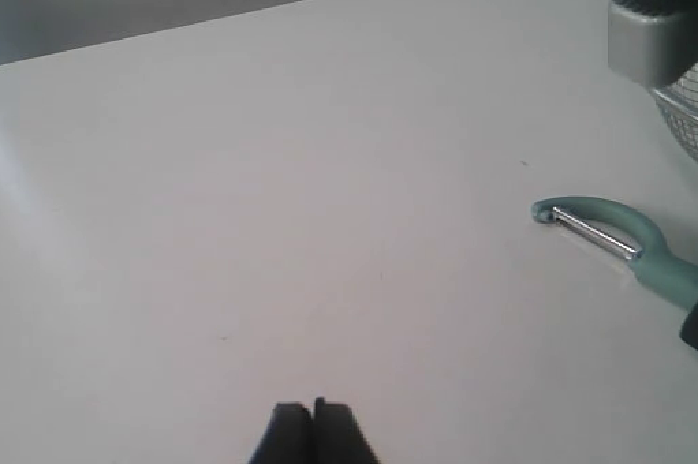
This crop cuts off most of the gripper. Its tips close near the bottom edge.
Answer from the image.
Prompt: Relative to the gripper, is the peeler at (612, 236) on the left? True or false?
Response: false

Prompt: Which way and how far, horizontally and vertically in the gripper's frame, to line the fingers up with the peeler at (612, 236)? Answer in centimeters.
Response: Move the gripper 15.4 centimeters to the right and 3.1 centimeters down.

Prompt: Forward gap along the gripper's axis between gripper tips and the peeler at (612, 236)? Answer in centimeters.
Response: That'd be 22.4 centimeters.

